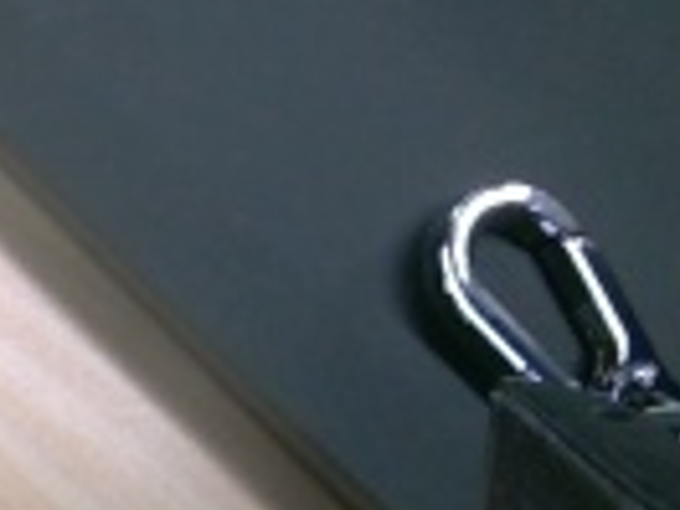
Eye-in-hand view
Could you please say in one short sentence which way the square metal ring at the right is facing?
The metal ring at the right is not square but an elongated loop with a rounded end, pointing toward the upper left.
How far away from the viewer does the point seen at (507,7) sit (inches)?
6.9
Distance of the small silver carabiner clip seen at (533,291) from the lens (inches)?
6.7
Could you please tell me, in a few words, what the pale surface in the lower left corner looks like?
Light, wood-like surface
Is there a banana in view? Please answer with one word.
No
